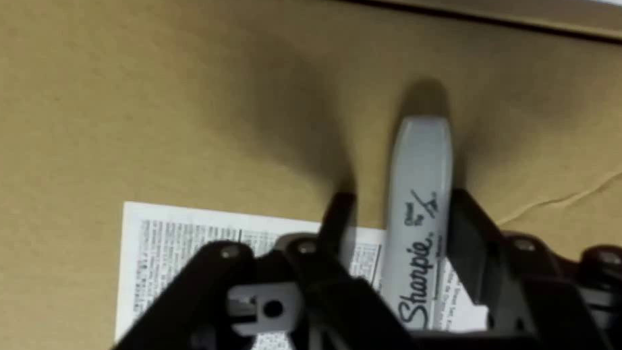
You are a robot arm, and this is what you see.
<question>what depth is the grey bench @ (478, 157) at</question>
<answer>No grey bench in view, so I can't say.</answer>
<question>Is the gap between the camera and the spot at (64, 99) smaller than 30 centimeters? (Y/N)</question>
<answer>Y</answer>
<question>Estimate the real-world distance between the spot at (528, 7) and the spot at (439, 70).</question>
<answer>The spot at (528, 7) and the spot at (439, 70) are 3.2 centimeters apart.</answer>
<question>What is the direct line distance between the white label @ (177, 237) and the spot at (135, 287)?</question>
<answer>The white label @ (177, 237) and the spot at (135, 287) are 2.3 centimeters apart.</answer>
